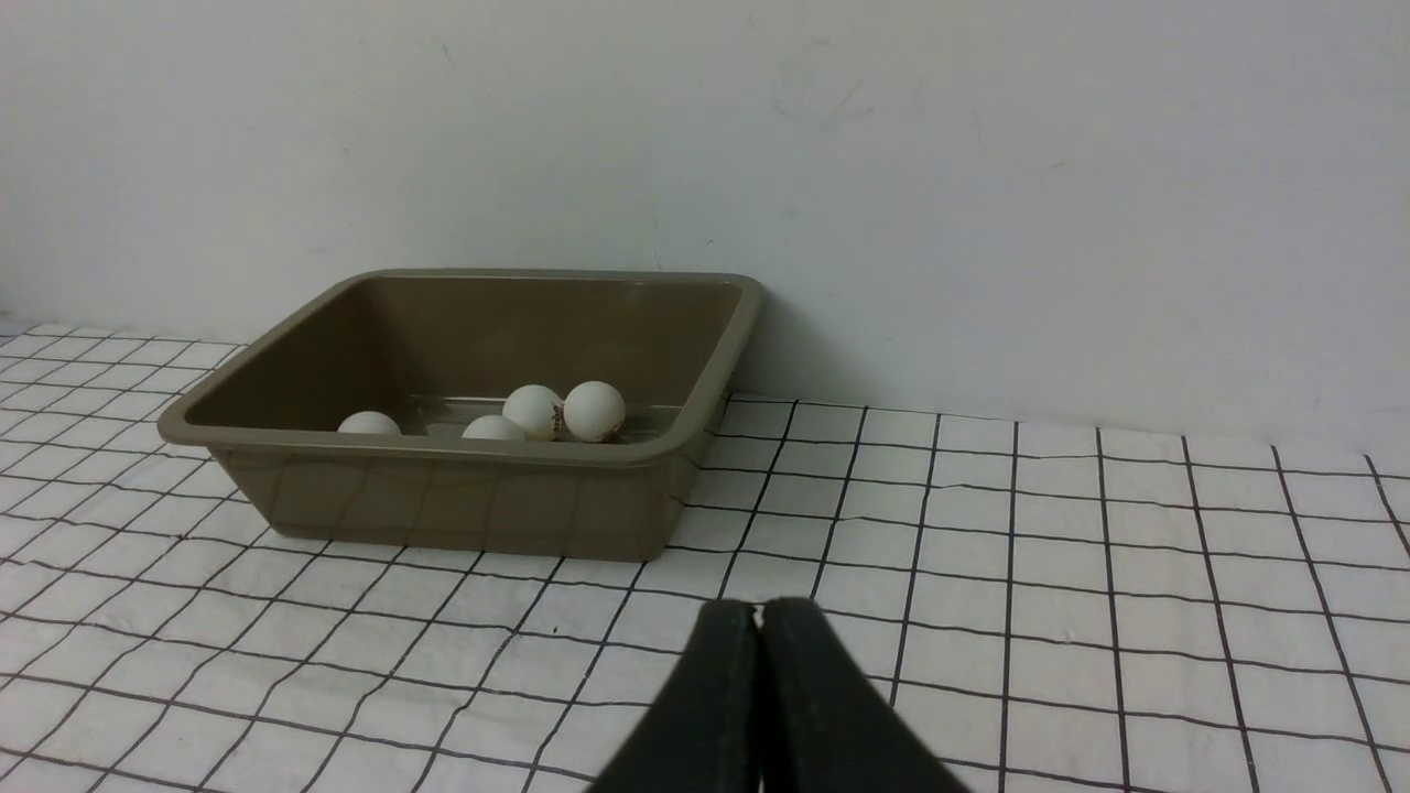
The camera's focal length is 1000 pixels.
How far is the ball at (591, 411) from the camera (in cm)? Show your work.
Real size ≈ 3.9 cm
Edge pixels: (563, 411), (625, 411)
Apparent size = 625 − 563 = 62 px
Distance from the camera = focal length × real size ÷ apparent size = 1000 × 3.9 ÷ 62 = 62.9 cm
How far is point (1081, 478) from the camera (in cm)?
58.1
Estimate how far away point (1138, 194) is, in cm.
54.8
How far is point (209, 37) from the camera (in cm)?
70.4
